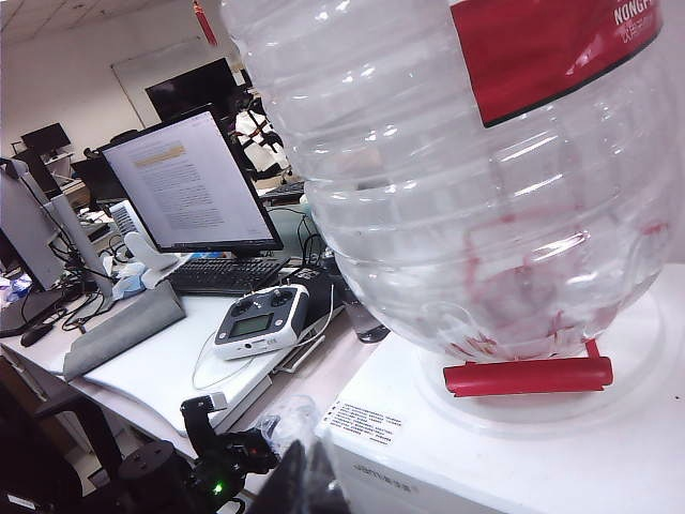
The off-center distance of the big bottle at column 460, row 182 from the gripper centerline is 6.3cm right.
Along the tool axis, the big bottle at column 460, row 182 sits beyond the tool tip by 17.1cm.
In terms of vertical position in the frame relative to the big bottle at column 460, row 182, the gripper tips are further down.
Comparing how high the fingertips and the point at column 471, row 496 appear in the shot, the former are higher.
